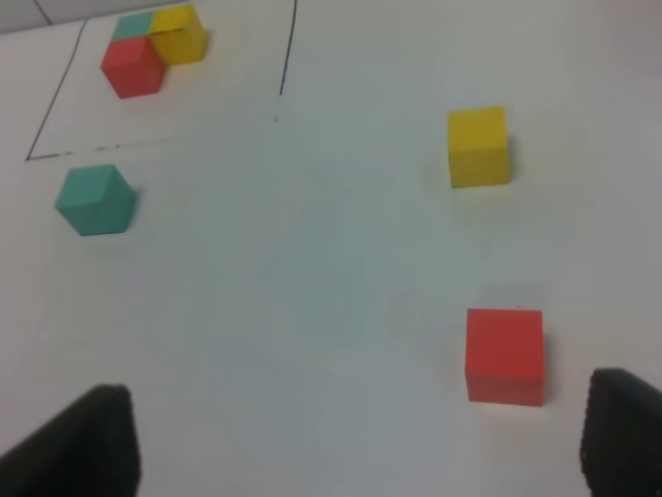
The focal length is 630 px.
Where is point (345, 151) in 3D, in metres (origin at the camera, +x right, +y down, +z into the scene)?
(0.010, -0.073, 0.470)

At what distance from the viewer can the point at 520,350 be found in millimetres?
312

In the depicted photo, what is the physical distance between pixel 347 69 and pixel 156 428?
0.321 meters

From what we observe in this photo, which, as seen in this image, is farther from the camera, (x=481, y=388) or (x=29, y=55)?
(x=29, y=55)

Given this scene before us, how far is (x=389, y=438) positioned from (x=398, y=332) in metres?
0.063

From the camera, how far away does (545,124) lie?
1.455ft

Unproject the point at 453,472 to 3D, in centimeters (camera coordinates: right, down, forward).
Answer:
(6.0, 11.2, 31.8)

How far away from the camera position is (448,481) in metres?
0.316

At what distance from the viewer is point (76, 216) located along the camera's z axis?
0.453 m

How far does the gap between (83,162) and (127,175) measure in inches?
1.86

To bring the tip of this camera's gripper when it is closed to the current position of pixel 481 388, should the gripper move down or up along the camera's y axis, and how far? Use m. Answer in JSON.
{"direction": "down", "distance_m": 0.041}

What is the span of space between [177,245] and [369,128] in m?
0.167

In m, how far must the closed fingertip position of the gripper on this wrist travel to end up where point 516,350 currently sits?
0.212

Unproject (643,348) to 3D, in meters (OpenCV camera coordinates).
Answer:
(0.164, 0.052, 0.337)

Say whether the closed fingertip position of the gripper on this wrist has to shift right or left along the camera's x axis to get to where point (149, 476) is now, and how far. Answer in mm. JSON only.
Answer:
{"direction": "left", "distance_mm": 102}

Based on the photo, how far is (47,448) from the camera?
0.093 meters

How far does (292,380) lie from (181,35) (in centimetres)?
33.7

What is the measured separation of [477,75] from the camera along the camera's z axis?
19.23 inches

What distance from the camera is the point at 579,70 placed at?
46.8 cm

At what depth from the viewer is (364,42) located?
1.782 feet

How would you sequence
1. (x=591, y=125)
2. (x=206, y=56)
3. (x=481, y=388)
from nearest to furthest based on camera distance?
(x=481, y=388)
(x=591, y=125)
(x=206, y=56)

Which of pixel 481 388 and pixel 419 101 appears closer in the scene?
pixel 481 388

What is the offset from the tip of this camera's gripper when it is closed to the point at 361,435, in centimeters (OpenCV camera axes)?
(1.3, 6.9, 21.8)

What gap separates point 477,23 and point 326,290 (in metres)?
0.277

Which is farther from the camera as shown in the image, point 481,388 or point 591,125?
point 591,125

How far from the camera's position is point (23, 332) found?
1.373 feet

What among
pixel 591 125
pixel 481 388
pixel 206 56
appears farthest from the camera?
pixel 206 56
